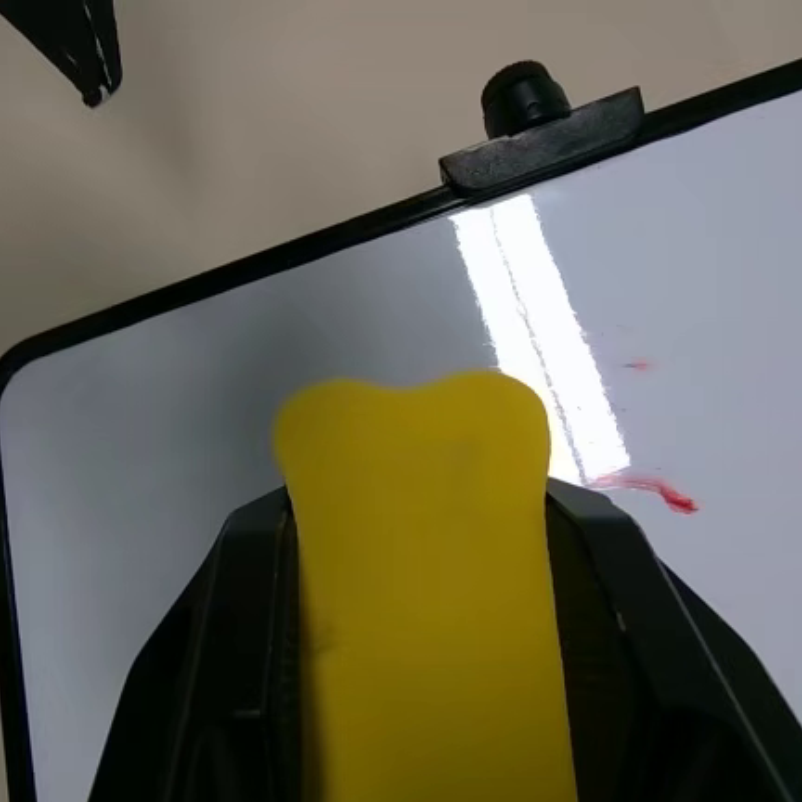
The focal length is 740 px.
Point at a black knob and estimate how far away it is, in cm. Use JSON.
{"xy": [520, 88], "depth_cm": 11.9}
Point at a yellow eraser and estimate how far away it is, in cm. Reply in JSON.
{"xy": [422, 595], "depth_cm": 8.4}
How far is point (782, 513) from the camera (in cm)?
10.5
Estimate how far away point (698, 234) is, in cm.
11.5
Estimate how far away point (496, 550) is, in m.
0.086
